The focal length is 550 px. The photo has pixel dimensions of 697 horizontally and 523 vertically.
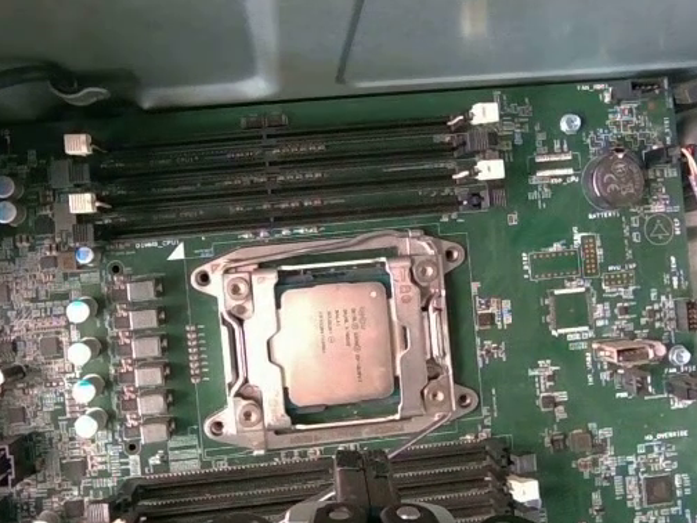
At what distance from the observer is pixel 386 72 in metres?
0.19

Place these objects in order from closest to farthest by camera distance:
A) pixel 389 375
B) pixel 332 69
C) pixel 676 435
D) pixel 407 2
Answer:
1. pixel 407 2
2. pixel 332 69
3. pixel 389 375
4. pixel 676 435

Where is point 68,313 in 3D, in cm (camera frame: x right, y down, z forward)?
(-10.0, 1.8, 19.0)

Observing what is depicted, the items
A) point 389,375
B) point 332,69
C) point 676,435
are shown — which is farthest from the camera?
point 676,435

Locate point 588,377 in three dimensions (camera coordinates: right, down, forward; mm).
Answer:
(94, 45, 218)

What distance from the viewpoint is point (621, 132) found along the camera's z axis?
219 millimetres

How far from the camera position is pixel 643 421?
0.724 feet

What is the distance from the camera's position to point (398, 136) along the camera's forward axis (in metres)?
0.21

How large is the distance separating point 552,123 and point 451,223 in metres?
0.06

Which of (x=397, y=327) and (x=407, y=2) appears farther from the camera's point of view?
(x=397, y=327)

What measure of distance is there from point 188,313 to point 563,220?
14.8cm

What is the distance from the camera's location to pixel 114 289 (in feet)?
0.65

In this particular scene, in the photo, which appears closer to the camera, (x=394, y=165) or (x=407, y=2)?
(x=407, y=2)

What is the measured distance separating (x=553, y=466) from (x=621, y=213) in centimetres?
10.3

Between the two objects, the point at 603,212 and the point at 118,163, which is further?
the point at 603,212

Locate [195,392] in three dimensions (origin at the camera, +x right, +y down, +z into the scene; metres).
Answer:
(-0.057, 0.049, 0.202)

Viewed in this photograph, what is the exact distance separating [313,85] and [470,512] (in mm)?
168

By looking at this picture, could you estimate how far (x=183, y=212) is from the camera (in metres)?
0.20

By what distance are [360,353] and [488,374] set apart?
53 mm

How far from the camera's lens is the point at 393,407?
0.21 metres

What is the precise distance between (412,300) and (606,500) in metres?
0.11

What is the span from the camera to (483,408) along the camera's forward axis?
0.21 m

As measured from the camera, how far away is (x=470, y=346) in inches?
8.38
